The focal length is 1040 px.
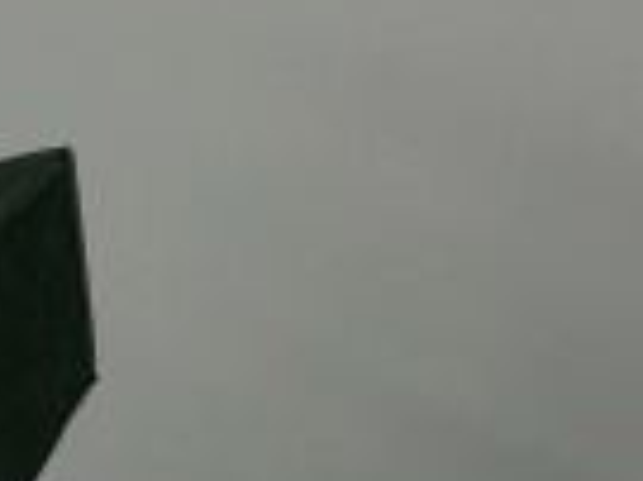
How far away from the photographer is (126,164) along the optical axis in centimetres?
20.2

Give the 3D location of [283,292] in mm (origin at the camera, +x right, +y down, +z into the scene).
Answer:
(-6, 9, 184)

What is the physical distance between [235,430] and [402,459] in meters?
0.03

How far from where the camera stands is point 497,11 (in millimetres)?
222

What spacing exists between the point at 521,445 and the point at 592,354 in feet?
0.07

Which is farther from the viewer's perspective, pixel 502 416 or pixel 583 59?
pixel 583 59

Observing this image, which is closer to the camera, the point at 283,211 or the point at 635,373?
the point at 635,373

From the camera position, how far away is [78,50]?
22.1cm

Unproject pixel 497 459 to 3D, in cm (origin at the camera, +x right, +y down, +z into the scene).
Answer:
(2.8, 3.4, 16.4)

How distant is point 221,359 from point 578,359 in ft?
0.19

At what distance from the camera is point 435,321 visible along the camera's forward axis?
17.9cm

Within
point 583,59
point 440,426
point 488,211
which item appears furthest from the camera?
point 583,59

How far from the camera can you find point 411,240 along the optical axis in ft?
0.62

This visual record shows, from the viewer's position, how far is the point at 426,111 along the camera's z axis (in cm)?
20.6

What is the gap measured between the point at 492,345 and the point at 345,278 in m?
0.03

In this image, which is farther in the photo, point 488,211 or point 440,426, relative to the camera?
point 488,211

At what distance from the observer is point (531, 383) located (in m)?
0.17

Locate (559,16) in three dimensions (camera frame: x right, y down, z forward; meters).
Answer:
(0.053, -0.049, 0.221)

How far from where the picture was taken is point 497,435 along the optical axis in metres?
0.17

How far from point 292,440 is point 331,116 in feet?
0.22

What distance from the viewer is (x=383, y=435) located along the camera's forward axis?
0.17m

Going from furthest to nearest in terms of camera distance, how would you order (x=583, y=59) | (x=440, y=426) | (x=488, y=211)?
(x=583, y=59), (x=488, y=211), (x=440, y=426)

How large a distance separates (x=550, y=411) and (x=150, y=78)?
0.346 feet
